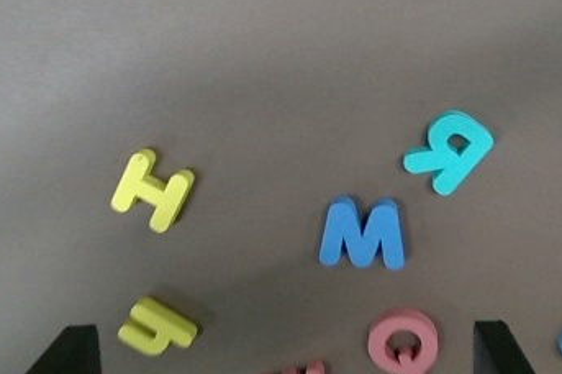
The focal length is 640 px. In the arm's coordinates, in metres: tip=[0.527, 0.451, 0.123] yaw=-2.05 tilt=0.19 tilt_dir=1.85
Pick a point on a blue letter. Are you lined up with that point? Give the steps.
Blue letter: pixel (343, 233)
Going straight down, the gripper lands at: (341, 165)
Gap right in the image: about 0.002 m
Gap up in the image: about -0.029 m
Image right, in the arm's axes = (cos(yaw), sin(yaw)) = (cos(-2.05), sin(-2.05)) = (-0.461, -0.887)
Image up, in the arm's axes = (-sin(yaw), cos(yaw)) = (0.887, -0.461)
Move = gap right * image right + gap up * image up = 0.002 * (-0.461, -0.887) + (-0.029) * (0.887, -0.461) = (-0.027, 0.012) m
Goal = tip + move = (0.527, 0.451) + (-0.027, 0.012) = (0.500, 0.463) m
Length of the move = sqrt((-0.027)^2 + 0.012^2) = 0.030 m
Lined up (within 0.02 m)? 0.030 >= 0.02, so no
